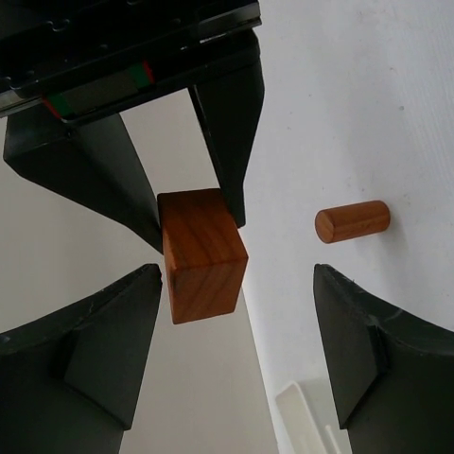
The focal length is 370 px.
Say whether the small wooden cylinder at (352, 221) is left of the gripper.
No.
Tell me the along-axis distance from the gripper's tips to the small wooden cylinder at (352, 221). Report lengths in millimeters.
115 mm.
